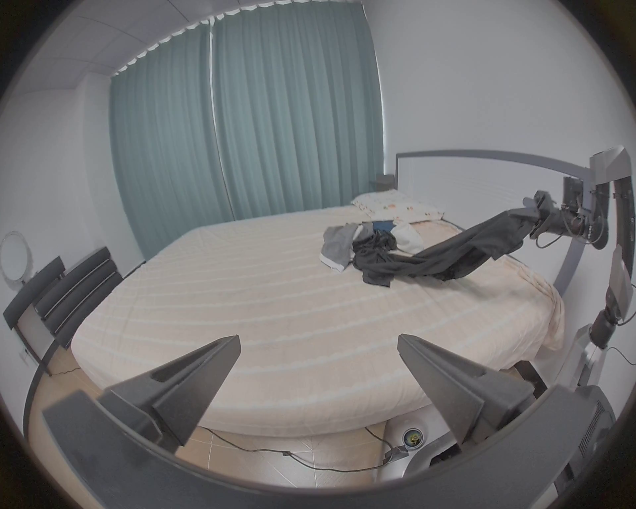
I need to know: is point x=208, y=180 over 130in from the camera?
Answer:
No.
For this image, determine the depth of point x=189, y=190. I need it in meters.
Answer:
1.597m.
